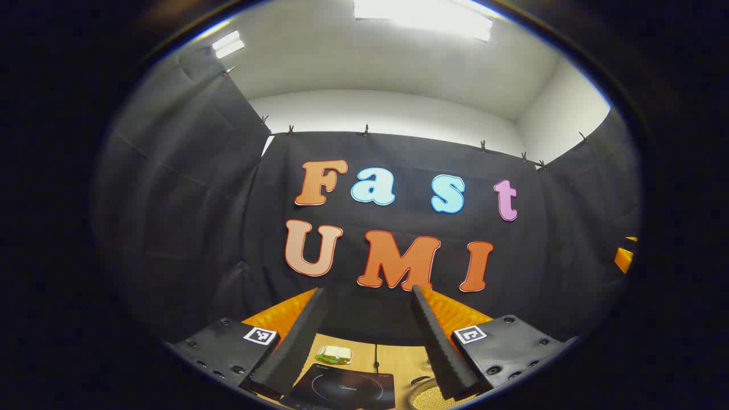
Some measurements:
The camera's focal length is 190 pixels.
How far away does the surface at (376, 220) sit from the point where this was shot, in cm? Say it as you would aloud.
Answer:
eighty-four centimetres
what is distance of the surface at (454, 329) to the camera
Answer in cm. Say it as you would aloud.
Answer:
seven centimetres
How far away does the surface at (282, 249) sit from the point where this was shot, in cm? Say it as you would aloud.
Answer:
eighty-six centimetres
